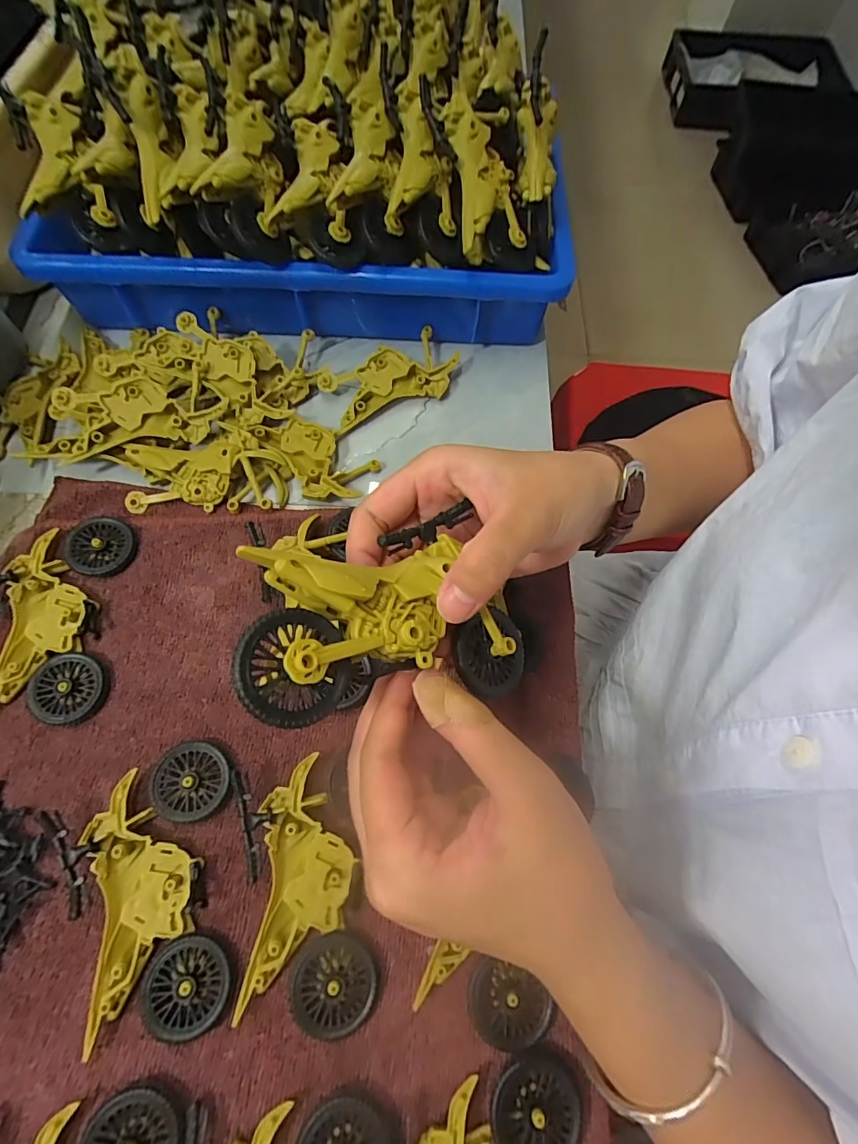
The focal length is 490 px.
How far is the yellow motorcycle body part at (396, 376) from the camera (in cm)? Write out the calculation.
Endpoints: (346, 407), (459, 362)
Actual span ≈ 8.7 cm
Span in pixels = √((459 - 346)² + (407 - 362)²) = 122 px
Distance = focal length × actual span / span in pixels = 490 × 8.7 / 122 = 34.9 cm
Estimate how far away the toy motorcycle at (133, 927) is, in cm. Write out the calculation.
Endpoints: (135, 768), (83, 1061)
Actual span ≈ 13.7 cm
Span in pixels = √((135 - 83)² + (1061 - 768)²) = 298 px
Distance = focal length × actual span / span in pixels = 490 × 13.7 / 298 = 22.5 cm
